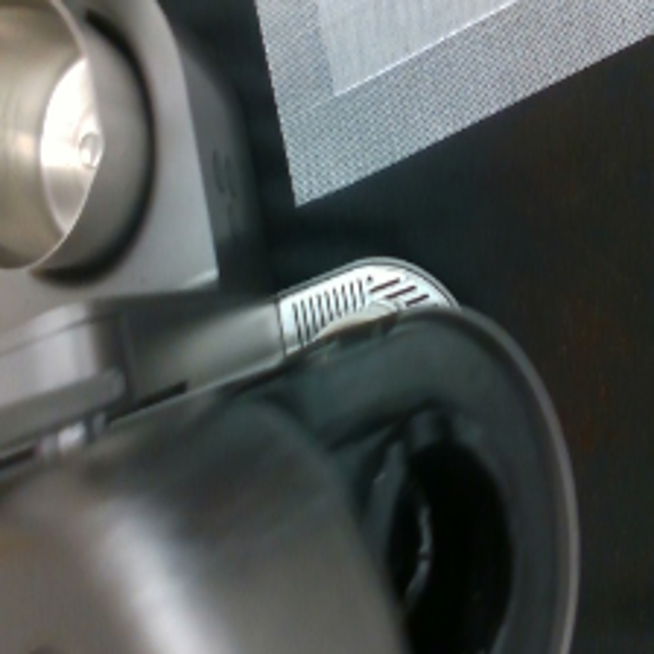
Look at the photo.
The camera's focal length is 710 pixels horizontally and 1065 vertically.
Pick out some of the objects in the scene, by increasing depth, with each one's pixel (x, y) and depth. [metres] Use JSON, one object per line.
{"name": "stainless steel cup", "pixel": [74, 144], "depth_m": 0.427}
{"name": "gray woven placemat", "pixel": [363, 89], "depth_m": 0.491}

